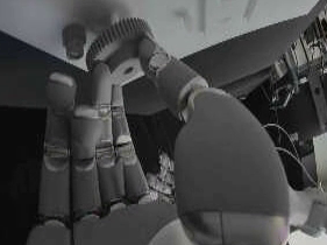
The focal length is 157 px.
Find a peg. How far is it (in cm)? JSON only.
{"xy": [74, 41], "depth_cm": 12.0}
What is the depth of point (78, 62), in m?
0.184
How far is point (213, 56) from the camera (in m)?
0.303
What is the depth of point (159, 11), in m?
0.145
